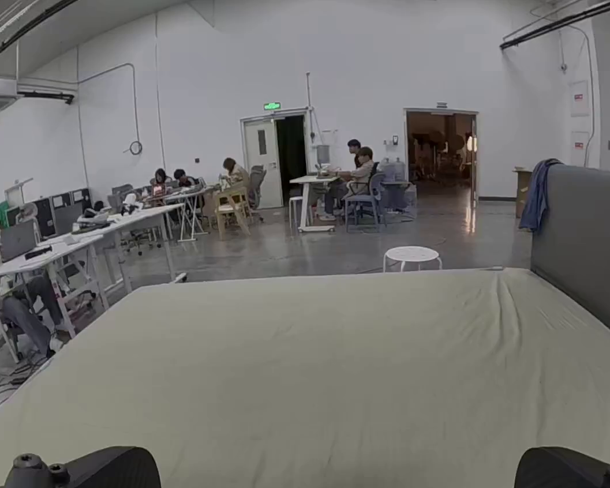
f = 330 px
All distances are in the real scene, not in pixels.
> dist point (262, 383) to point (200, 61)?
7.84m
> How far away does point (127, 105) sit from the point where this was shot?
7.06m
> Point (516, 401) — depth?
0.57m
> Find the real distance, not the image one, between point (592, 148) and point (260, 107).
7.41m
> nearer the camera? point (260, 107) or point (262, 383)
point (262, 383)
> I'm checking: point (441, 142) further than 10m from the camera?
no
